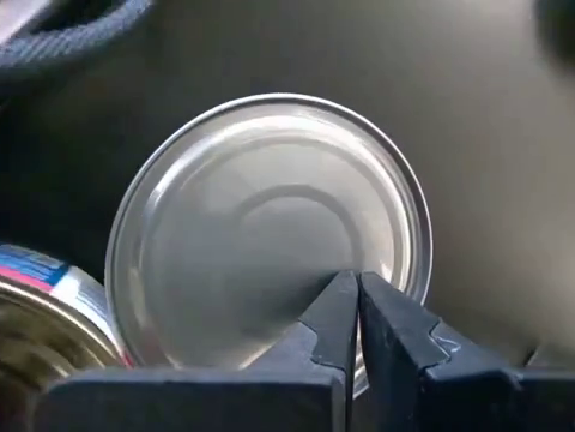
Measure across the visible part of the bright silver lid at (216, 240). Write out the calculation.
Actual size ≈ 8.9 cm
Edge pixels: (106, 281), (410, 171)
Apparent size = √((410 − 106)² + (281 − 171)²) = 323 px
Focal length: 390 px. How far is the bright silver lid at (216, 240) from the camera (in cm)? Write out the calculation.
Depth = focal length × actual size / apparent size = 390 × 8.9 / 323 = 10.7 cm
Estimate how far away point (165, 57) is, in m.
0.116
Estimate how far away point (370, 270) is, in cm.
11.3
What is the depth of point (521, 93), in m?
0.159
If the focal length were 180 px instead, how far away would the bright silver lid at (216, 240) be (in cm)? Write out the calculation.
Depth = focal length × actual size / apparent size = 180 × 8.9 / 323 = 5.0 cm
